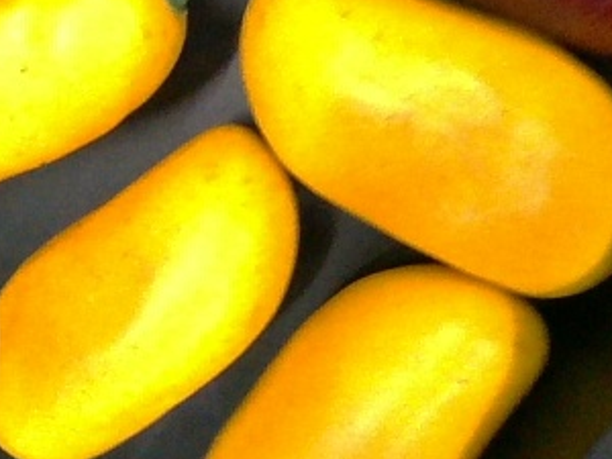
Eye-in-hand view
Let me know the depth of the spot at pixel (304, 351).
0.239 metres
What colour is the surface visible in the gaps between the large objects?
The surface is dark grey.
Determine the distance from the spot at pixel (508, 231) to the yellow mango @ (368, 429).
0.067 metres
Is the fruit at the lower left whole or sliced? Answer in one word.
Whole
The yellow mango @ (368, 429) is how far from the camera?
0.226 metres
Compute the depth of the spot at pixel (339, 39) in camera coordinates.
0.195 metres
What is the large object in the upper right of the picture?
A yellow mango
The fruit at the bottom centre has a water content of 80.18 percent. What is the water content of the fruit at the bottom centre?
Its water content is 80.18 percent.
